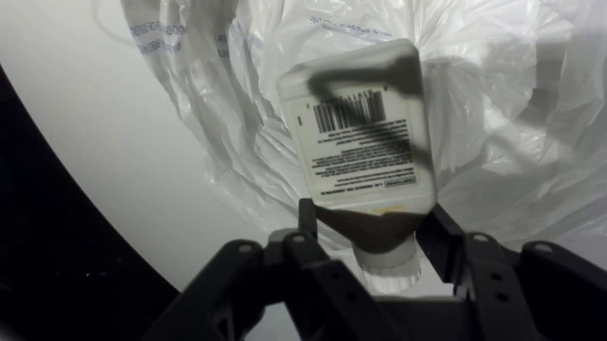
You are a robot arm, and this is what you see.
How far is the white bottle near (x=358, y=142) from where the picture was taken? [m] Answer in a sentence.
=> It's 0.151 m away.
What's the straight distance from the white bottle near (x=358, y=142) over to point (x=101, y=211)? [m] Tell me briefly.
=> Close to 0.573 m.
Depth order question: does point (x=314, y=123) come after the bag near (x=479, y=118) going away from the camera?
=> no
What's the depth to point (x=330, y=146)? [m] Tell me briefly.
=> Close to 0.154 m.
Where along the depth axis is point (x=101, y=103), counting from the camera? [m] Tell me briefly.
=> Approximately 0.429 m.
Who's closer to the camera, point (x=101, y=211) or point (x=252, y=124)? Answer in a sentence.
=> Point (x=252, y=124) is closer.
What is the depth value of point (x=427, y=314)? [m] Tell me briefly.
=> Roughly 0.091 m.
